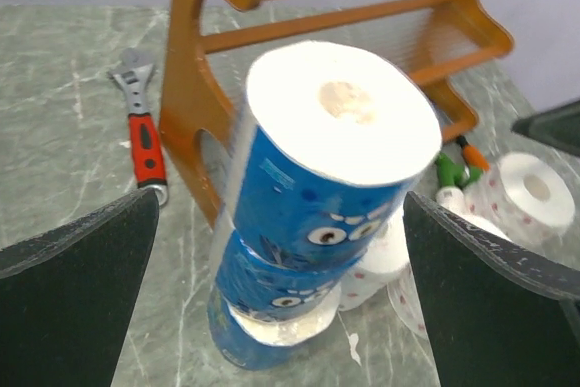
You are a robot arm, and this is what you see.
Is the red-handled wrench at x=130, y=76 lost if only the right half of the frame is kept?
Yes.
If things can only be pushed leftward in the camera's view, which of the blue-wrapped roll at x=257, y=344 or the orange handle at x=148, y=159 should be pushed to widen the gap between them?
The orange handle.
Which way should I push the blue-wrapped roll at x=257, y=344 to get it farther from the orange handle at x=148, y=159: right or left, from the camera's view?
Right.
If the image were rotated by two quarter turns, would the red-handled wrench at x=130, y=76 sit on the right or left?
Right.
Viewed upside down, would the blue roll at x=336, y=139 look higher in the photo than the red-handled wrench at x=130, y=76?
Yes.
